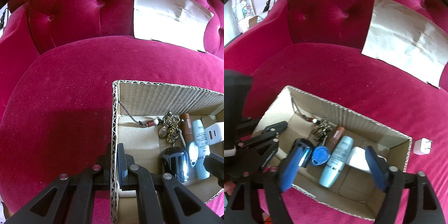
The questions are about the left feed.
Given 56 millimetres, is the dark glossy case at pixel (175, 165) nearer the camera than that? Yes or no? No.
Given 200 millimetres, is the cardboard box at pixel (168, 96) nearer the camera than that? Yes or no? Yes.
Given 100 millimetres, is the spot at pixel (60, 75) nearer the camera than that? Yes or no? No.
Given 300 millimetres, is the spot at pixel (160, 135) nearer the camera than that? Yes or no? Yes.
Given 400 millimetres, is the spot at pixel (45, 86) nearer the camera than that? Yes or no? Yes.
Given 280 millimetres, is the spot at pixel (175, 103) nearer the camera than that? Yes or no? Yes.
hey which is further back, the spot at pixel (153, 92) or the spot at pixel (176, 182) spot at pixel (153, 92)
